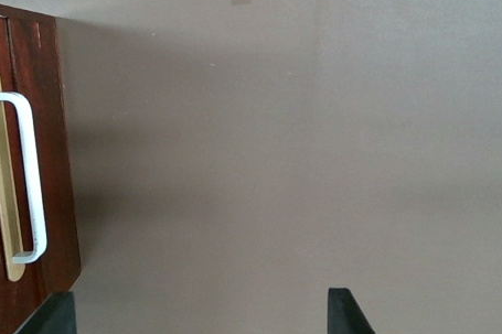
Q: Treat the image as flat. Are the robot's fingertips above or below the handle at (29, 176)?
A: Below.
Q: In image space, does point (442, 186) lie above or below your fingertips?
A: Above.
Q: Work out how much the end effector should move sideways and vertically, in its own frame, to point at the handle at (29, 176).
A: Left by 7.1 in and down by 1.0 in.
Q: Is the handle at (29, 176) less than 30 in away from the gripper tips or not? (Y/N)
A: Y.
